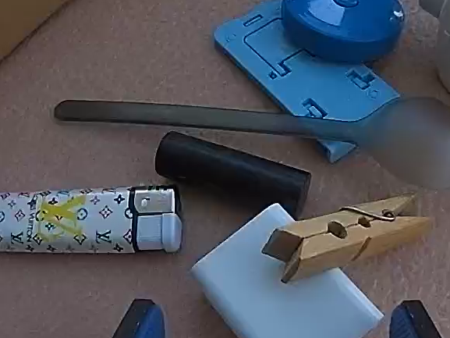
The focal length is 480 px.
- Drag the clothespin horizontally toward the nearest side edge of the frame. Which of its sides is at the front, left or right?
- right
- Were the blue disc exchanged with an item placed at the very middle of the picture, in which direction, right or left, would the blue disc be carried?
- left
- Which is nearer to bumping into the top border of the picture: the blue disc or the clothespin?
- the blue disc
